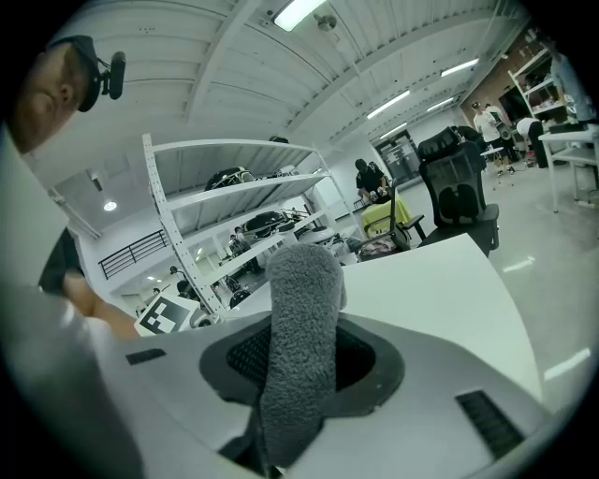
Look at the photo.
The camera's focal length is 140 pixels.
Question: Find the depth of the folded grey cloth @ (x=298, y=345). Give it in m. Round it.
Answer: 0.06

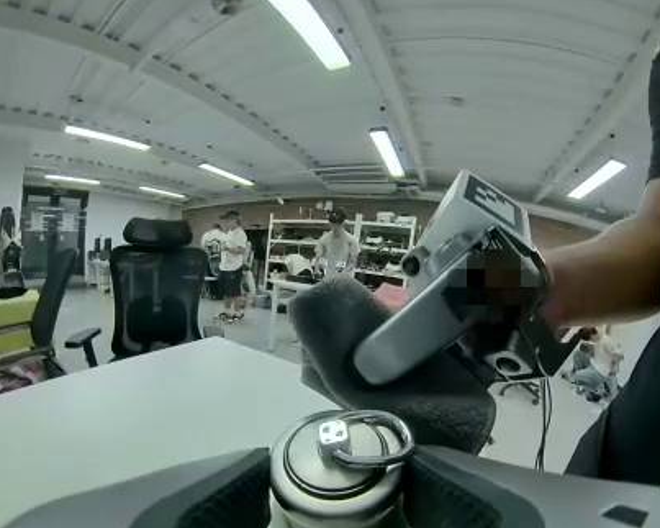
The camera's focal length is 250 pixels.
Question: Find the depth of the steel cap @ (x=336, y=471). Give it in m. Round it.
Answer: 0.06

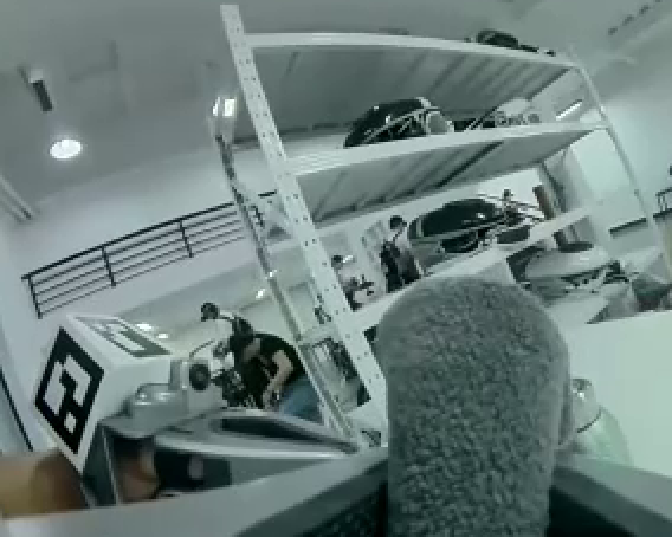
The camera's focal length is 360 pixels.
Question: Find the depth of the cloth @ (x=457, y=526). Give it in m. Round it.
Answer: 0.06

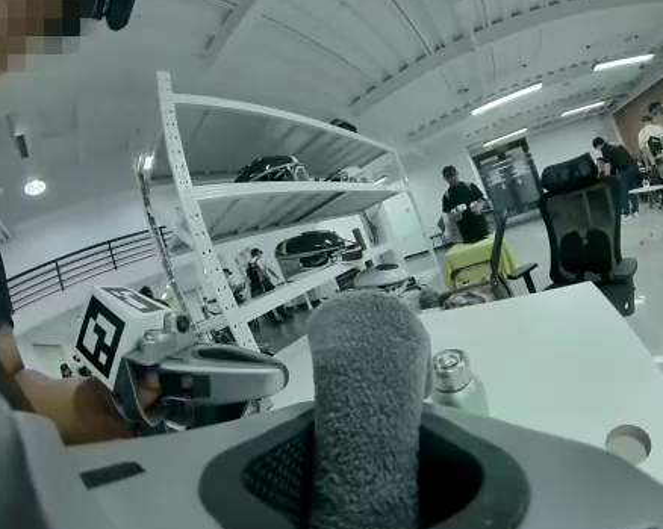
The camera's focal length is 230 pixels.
Question: Find the depth of the surface at (x=289, y=309). Give it in m. Round it.
Answer: 5.18

